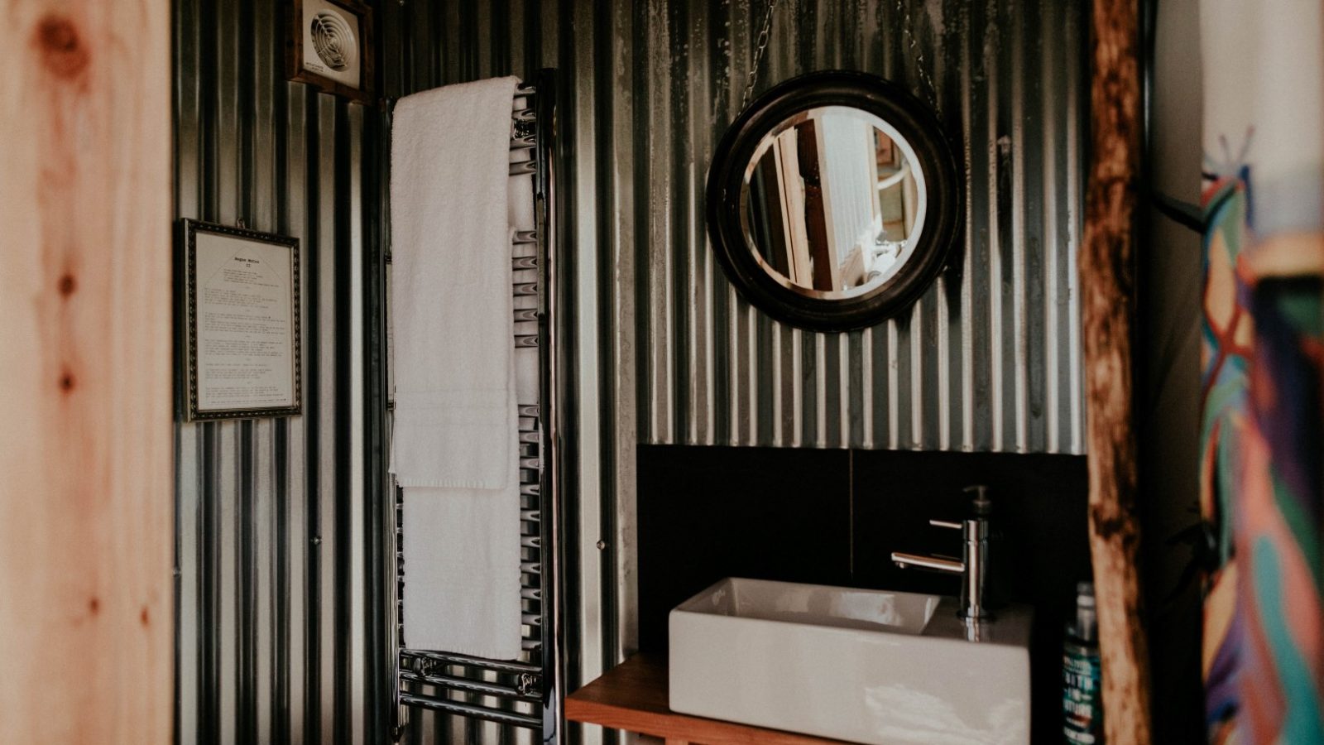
Input: Which is nearer in depth, the wooden counter or the white towel at (454, 368)? Tell me briefly.
Output: The wooden counter is nearer the lens.
Input: Depth of the soap dispenser at (1082, 674) from the viewer? Round it. Tell me briefly.
Output: About 4 ft from the camera.
Input: Where along the depth axis is point (638, 161), counting from the camera? Round it. Tell me briefly.
Output: Its depth is about 6 ft.
Input: Which sits in front relative to the camera, point (135, 532) or the towel rail? Tell me briefly.
Output: That would be point (135, 532).
Input: Am I right that point (110, 622) is closer to the camera than point (666, 120), or not? True or false?
Output: True
Input: how far the soap dispenser at (1082, 674) from the wooden counter at (653, 713)
Round it. Tell me briefly.
Output: 2 ft or so.
